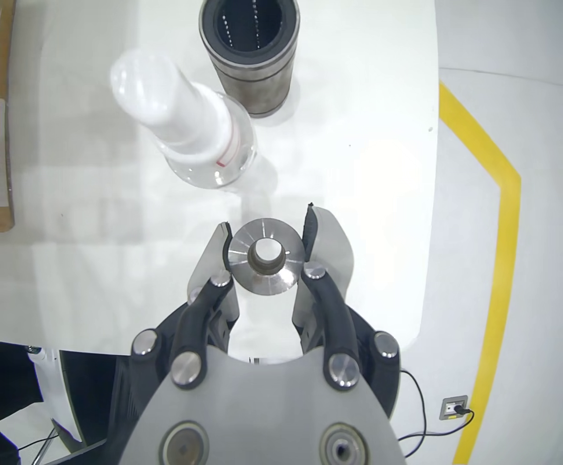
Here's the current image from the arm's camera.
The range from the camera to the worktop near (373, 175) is 17.3 cm.
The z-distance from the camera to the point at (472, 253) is 72.1 cm.
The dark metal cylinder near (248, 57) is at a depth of 10.3 cm.
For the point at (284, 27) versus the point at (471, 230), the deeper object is the point at (471, 230).
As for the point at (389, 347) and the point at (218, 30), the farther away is the point at (218, 30).
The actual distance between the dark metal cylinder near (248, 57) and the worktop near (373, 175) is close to 12.6 cm.
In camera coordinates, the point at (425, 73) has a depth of 16.1 cm.
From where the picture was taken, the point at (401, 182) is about 17.3 cm away.
